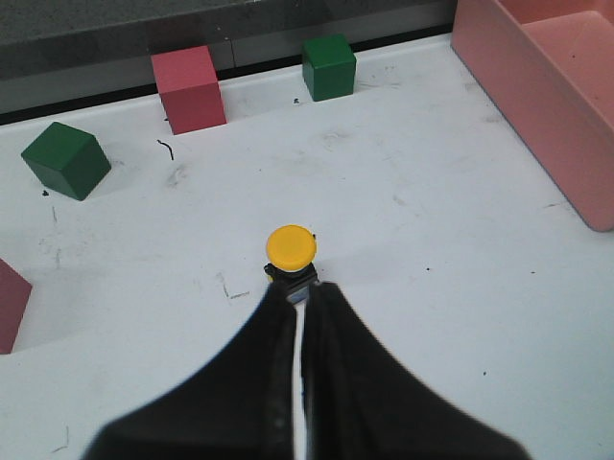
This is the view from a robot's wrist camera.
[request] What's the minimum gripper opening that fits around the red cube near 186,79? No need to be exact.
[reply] Approximately 6 cm.
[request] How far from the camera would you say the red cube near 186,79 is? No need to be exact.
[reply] Approximately 47 cm.
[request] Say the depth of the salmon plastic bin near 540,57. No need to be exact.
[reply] Approximately 43 cm.
